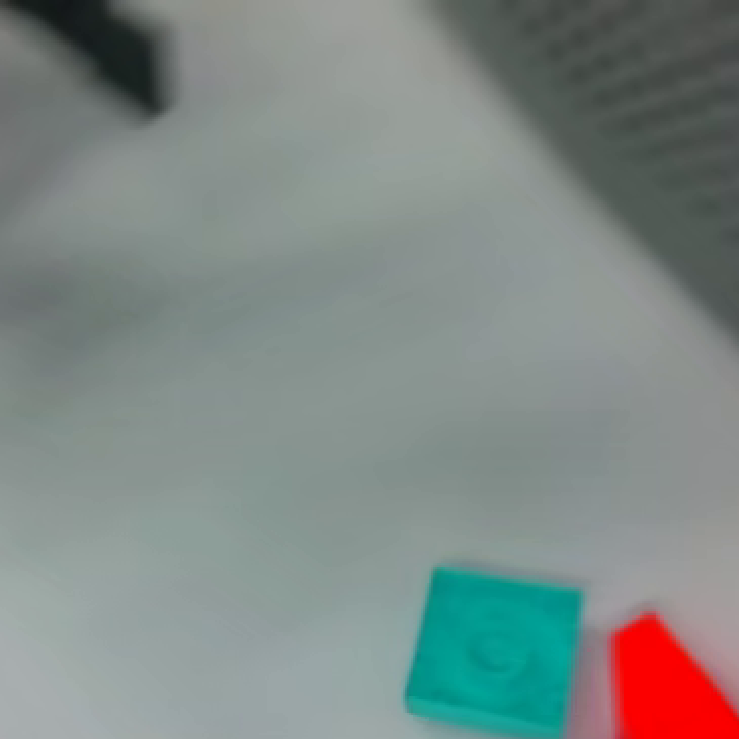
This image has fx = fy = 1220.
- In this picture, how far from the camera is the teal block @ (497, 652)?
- 10.3 in
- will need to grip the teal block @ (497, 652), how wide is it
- 1.3 in
